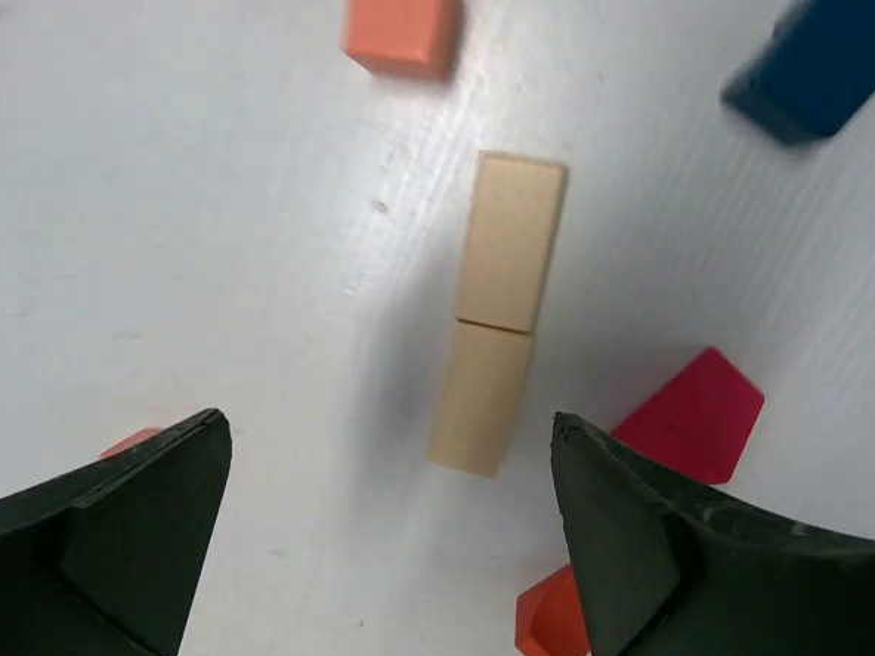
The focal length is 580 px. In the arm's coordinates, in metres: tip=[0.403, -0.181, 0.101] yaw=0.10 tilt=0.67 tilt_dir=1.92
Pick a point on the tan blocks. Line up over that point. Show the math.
Tan blocks: at (495, 333)
Where the gripper would land: (441, 349)
Offset right in the image: about 0.022 m
Offset up in the image: about 0.010 m
Image right, in the arm's axes = (cos(yaw), sin(yaw)) = (cos(0.10), sin(0.10)) = (0.995, 0.100)
Image up, in the arm's axes = (-sin(yaw), cos(yaw)) = (-0.100, 0.995)
Move = offset right * image right + offset up * image up = 0.022 * (0.995, 0.100) + 0.010 * (-0.100, 0.995) = (0.021, 0.012) m
Goal = tip + move = (0.403, -0.181) + (0.021, 0.012) = (0.424, -0.169) m
Length of the move = sqrt(0.021^2 + 0.012^2) = 0.024 m
Lined up already (within 0.02 m)? 0.024 >= 0.02, so no
